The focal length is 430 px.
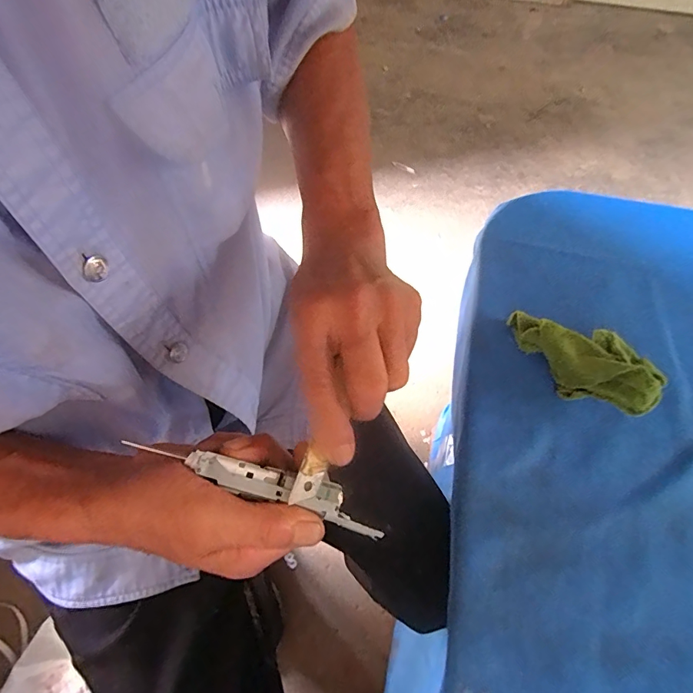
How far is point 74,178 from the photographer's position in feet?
0.67

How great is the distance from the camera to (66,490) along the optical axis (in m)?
0.24

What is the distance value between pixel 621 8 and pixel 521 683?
2498mm

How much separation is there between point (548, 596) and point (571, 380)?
151mm

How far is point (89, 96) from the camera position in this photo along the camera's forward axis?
0.19 m

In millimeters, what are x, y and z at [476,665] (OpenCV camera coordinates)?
(82, 202, 272)

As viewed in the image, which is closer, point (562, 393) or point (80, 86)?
point (80, 86)

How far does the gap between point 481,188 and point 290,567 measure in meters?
1.18

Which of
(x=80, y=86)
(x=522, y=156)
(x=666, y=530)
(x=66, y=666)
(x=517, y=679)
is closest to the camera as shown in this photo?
(x=80, y=86)

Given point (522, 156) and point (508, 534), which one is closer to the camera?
point (508, 534)

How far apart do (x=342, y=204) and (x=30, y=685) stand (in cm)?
92.4

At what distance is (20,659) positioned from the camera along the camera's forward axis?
0.74 m

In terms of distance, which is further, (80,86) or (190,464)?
(190,464)

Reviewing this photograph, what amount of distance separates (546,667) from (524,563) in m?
0.06

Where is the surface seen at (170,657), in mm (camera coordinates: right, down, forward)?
(-155, 273, 379)

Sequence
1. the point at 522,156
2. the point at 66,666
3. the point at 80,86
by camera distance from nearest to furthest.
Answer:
the point at 80,86
the point at 66,666
the point at 522,156

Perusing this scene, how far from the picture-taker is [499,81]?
1.63m

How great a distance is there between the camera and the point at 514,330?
0.38 m

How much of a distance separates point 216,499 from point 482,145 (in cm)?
153.4

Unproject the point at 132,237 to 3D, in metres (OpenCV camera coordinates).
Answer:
(-0.123, -0.063, 0.249)

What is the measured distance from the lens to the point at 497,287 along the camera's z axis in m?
0.41

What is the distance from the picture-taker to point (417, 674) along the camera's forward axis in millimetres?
526

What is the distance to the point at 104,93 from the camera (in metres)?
0.20
